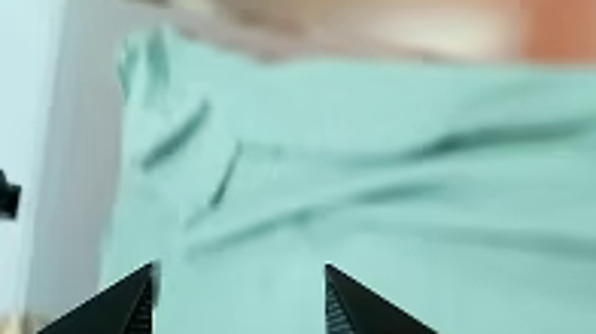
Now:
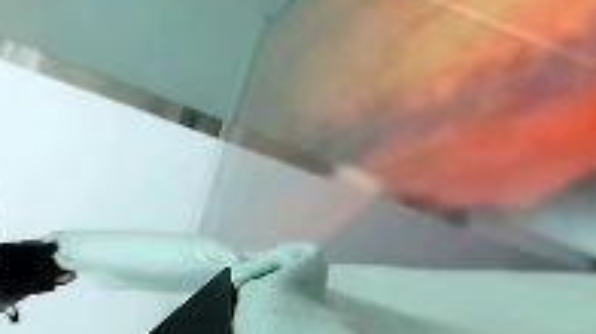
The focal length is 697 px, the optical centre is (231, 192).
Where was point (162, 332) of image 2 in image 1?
on the gripper
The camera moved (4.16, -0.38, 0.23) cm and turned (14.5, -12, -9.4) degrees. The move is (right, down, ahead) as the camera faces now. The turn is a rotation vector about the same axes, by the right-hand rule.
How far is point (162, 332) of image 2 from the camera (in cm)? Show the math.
Same point in image 1: it moves with the camera, so can't triangulate
Estimated depth ≈ 14.9 cm
